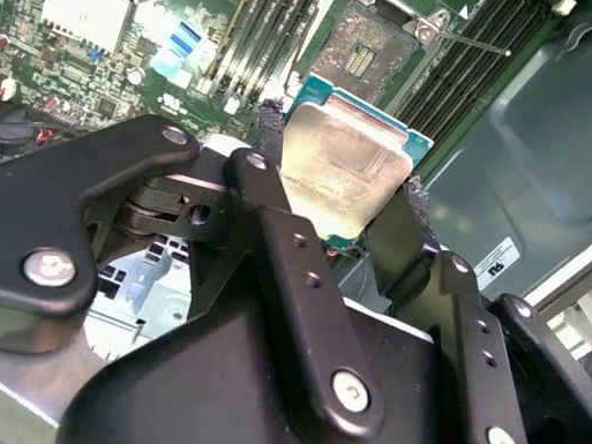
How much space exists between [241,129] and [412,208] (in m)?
0.20

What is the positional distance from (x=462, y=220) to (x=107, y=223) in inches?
9.10

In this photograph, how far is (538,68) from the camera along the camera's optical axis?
27.7 cm

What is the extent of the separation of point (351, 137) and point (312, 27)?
0.16 m

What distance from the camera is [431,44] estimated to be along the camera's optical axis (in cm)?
27.4

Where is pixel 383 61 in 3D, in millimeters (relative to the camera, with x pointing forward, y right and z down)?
(281, 55, -100)

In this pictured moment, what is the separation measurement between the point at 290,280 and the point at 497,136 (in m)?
0.25

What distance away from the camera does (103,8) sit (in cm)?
26.2

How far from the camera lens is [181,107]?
30.8cm

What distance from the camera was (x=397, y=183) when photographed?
149mm

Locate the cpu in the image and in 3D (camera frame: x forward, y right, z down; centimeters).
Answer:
[337,153], at (14.1, 1.3, -2.1)

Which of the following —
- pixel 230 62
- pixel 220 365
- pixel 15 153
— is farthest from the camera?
pixel 15 153

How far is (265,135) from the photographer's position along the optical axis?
13.0 centimetres

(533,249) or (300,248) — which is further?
(533,249)

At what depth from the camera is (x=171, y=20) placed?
273 mm

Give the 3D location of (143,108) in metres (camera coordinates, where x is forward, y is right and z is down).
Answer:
(0.310, -0.104, -0.077)

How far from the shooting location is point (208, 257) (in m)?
0.12
